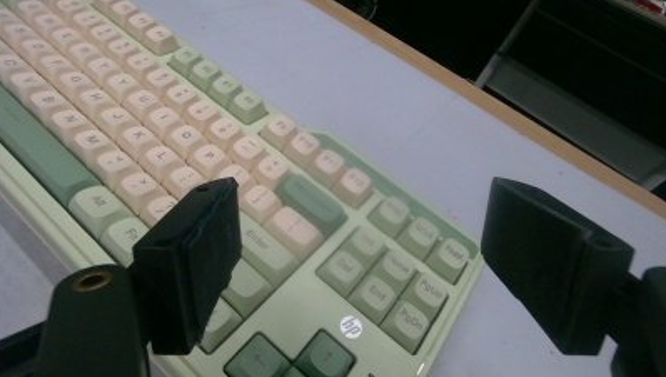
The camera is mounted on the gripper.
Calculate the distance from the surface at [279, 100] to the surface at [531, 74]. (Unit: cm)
Just about 150.0 cm.

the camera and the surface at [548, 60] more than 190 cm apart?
No.

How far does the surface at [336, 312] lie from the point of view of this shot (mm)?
Somewhere near 163 mm.

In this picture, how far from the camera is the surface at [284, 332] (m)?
Approximately 0.152 m.

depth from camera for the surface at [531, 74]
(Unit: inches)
Around 57.9 in.

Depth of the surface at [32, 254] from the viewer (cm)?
Maybe 16.5 cm.

